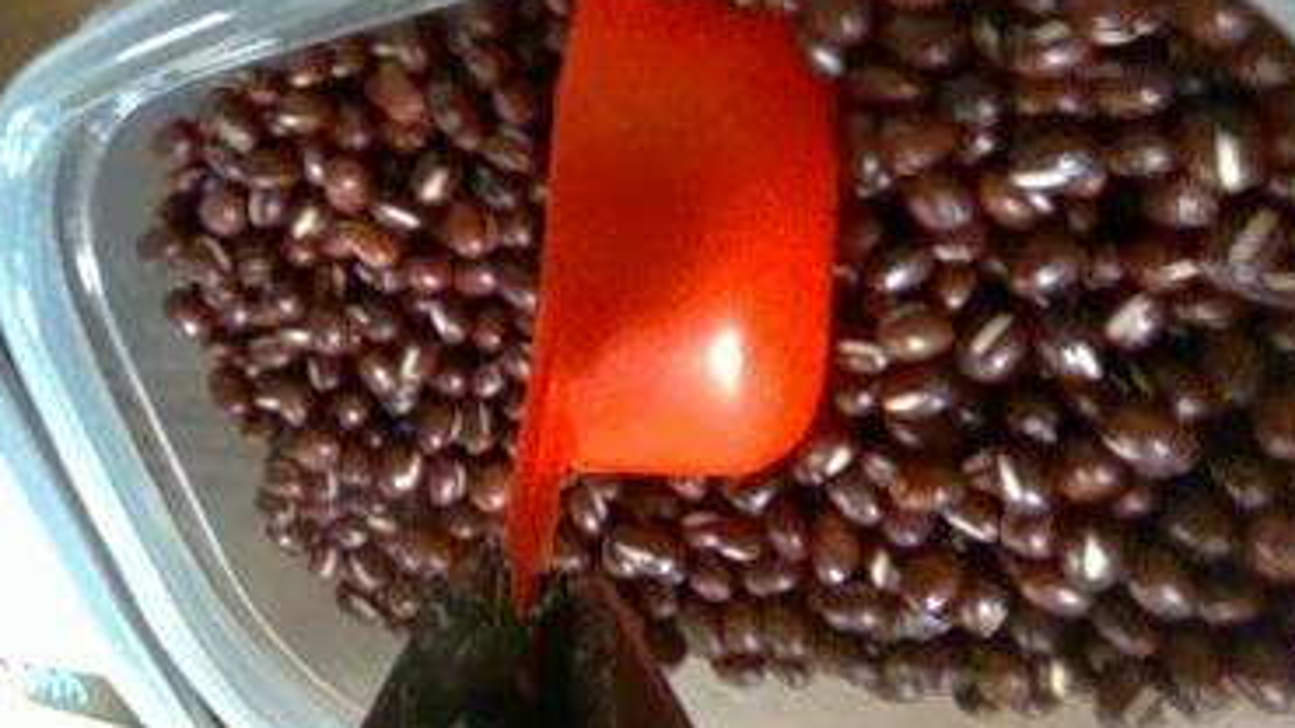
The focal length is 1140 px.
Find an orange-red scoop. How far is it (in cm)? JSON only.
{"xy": [694, 113], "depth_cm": 11.3}
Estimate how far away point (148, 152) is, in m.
0.149
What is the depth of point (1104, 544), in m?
0.111
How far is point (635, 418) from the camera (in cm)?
11.6
